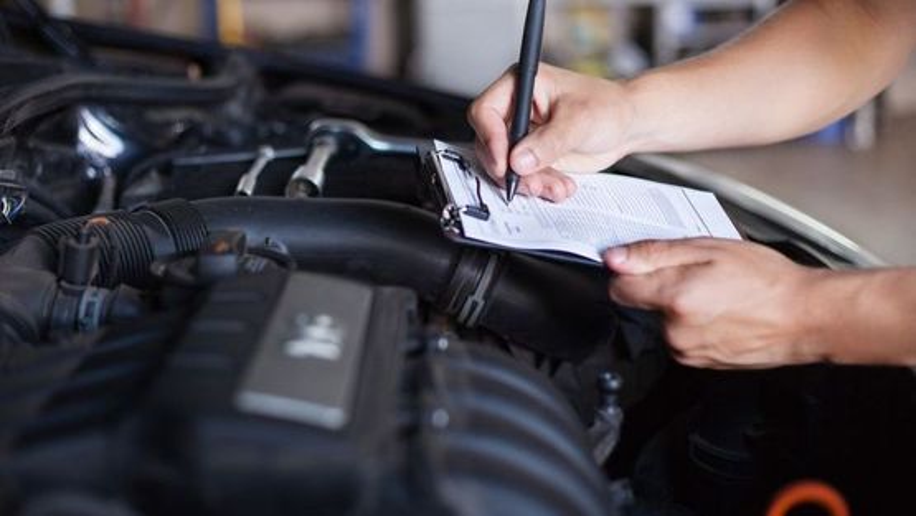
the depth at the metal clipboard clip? 1.23 m.
